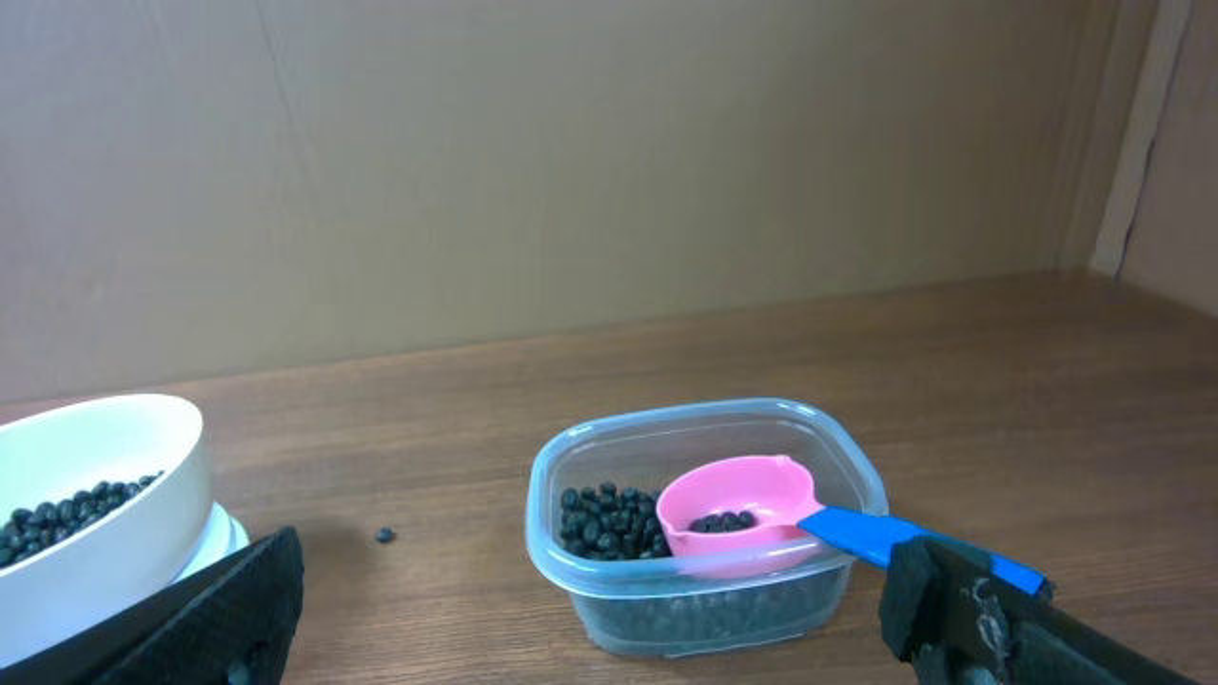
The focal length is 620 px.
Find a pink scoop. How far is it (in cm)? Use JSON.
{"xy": [764, 486], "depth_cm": 31.7}
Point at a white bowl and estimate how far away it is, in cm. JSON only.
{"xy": [117, 438], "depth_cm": 37.0}
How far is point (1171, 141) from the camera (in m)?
0.56
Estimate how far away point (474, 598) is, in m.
0.33
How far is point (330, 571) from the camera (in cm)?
36.1
